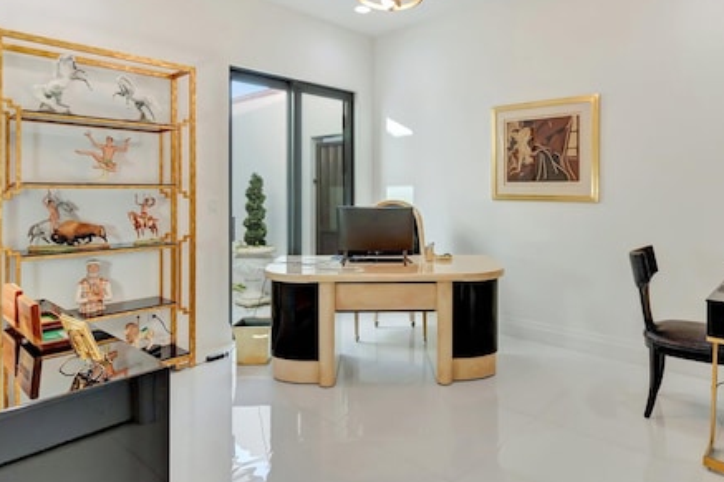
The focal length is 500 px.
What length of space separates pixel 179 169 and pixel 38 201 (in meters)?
0.86

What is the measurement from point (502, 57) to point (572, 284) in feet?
6.54

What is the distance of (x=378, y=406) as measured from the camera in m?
3.02

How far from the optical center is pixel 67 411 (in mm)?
1165

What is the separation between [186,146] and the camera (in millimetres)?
3881

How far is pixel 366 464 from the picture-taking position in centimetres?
240

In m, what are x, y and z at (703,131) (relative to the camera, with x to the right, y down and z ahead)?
(2.26, -0.72, 3.07)

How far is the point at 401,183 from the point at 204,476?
130 inches

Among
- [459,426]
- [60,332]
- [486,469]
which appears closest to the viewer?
[60,332]

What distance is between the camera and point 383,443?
8.48 ft

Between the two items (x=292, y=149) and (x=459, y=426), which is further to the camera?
(x=292, y=149)

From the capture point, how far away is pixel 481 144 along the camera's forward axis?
4355 mm

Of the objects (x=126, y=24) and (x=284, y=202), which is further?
(x=284, y=202)

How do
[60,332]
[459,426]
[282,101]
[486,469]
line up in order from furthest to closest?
[282,101] > [459,426] > [486,469] > [60,332]

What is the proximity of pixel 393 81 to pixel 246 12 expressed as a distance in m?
1.61

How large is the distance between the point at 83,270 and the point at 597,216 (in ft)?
12.0

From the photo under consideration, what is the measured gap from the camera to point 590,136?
3625 mm

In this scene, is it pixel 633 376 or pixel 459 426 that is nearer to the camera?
pixel 459 426

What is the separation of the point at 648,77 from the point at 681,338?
1860 millimetres

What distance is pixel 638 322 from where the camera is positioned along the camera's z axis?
351 cm

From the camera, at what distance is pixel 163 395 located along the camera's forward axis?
4.20ft

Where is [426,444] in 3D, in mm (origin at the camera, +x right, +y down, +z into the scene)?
(330, 999, 2552)

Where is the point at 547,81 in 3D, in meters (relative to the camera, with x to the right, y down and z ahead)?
(1.51, -1.29, 3.83)
